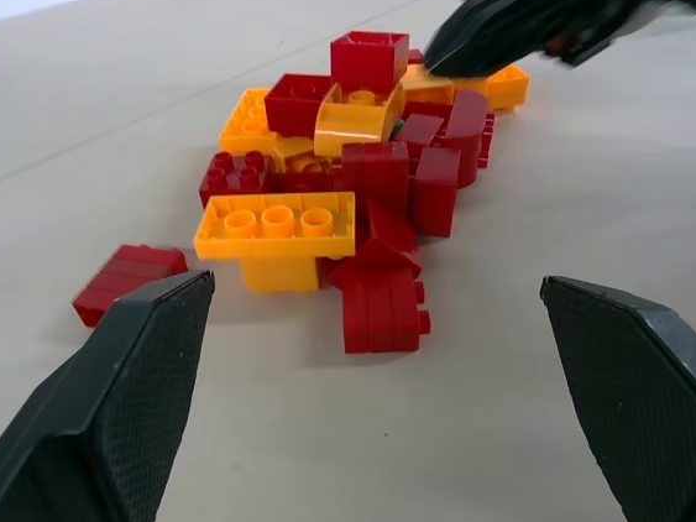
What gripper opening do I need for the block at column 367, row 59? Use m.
0.036 metres
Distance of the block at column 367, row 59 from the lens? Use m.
0.217 metres
